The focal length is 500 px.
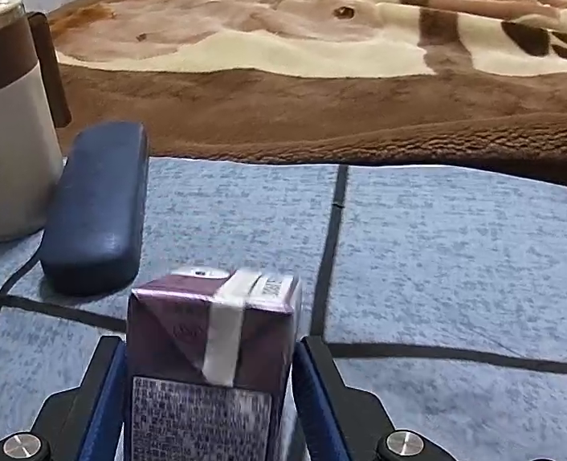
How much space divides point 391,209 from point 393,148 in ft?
0.37

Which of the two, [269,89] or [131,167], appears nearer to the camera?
[131,167]

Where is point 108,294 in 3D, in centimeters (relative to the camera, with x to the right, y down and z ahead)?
(-8.5, 3.2, 23.0)

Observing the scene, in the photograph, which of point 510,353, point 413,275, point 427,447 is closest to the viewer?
point 427,447

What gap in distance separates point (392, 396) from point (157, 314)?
0.368ft

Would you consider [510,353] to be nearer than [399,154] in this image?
Yes

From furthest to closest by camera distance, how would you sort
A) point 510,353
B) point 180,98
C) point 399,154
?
point 180,98
point 399,154
point 510,353

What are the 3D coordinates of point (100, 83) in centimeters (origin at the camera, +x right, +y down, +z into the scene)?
(-22.2, -18.3, 56.4)

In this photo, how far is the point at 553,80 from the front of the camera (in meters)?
0.53

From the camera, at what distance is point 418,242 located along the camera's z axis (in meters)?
0.25

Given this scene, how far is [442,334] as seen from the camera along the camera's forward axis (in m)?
0.20

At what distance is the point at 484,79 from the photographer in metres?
0.52

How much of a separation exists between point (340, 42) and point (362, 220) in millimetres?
461

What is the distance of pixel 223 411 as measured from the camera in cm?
10.1

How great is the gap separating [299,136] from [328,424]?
36.2 centimetres

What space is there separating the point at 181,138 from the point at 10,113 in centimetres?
22.1

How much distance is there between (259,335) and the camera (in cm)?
10.2

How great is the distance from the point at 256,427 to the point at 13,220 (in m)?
0.23

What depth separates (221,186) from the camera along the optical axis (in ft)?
0.97

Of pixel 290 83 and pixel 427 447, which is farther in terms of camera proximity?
pixel 290 83

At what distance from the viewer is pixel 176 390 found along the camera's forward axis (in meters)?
0.10

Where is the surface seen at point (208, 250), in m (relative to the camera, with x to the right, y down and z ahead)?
(-0.038, 0.010, 0.251)

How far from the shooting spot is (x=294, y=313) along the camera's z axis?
0.339 ft
